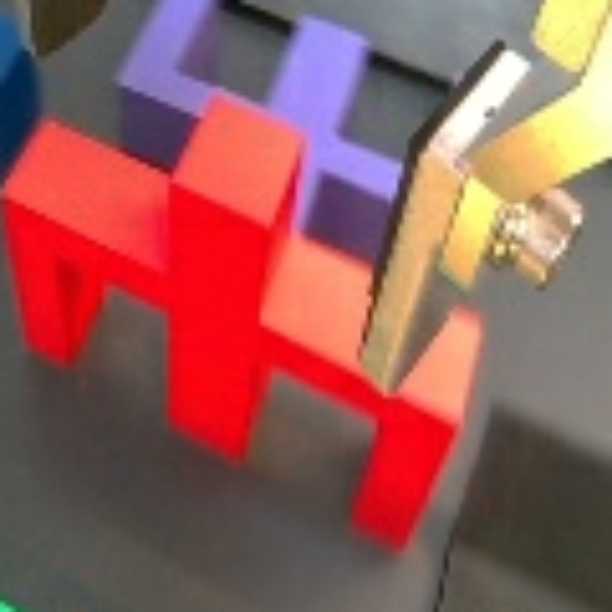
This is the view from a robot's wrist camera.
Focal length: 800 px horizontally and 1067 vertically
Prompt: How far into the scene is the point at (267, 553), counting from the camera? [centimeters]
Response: It's about 28.3 cm away.

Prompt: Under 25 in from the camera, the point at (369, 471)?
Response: Yep

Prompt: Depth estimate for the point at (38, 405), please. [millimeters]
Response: Around 294 mm.

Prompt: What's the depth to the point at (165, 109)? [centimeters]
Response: It's 33.7 cm away.

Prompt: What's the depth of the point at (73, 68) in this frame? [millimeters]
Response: Roughly 379 mm from the viewpoint.

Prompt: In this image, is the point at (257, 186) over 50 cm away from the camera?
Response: Nope

